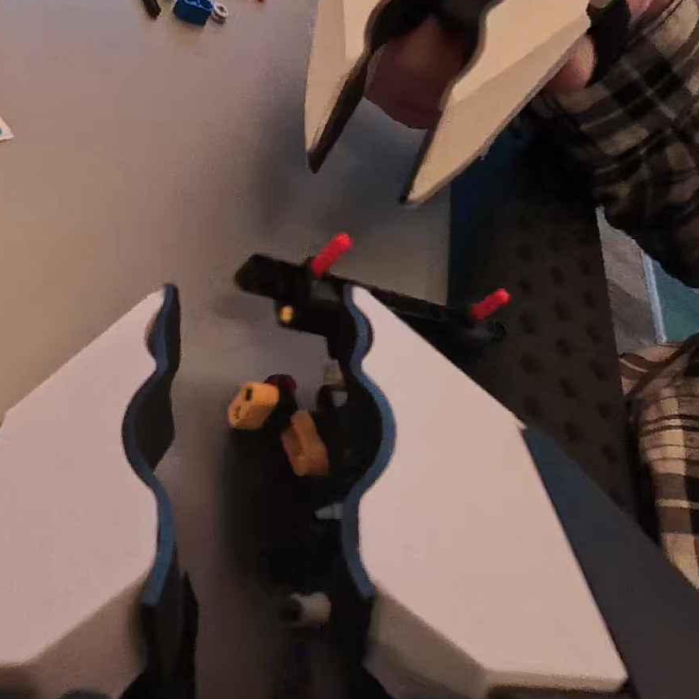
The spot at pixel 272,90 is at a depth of 283 mm.
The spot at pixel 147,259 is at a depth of 203 mm.
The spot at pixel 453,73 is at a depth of 239 mm.
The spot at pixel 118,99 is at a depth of 223 mm.
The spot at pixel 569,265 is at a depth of 340 mm.
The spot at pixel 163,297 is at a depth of 124 mm.
